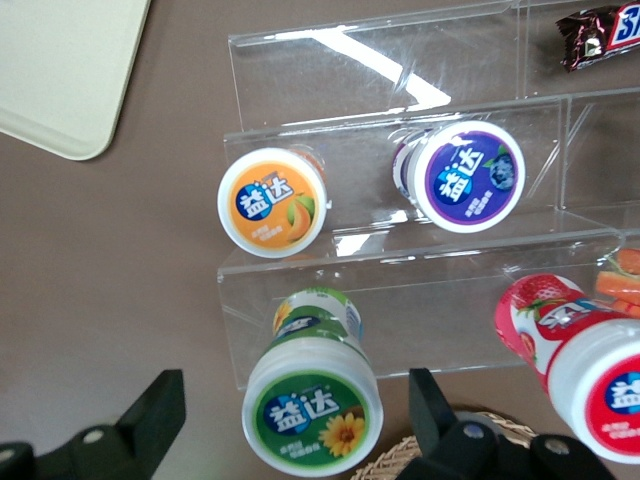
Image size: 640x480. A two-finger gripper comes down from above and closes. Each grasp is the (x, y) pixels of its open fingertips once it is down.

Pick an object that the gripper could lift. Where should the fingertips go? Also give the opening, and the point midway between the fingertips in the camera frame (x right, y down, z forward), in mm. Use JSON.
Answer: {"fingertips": [[233, 146], [324, 248]], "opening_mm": 77, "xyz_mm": [-25, -24, 219]}

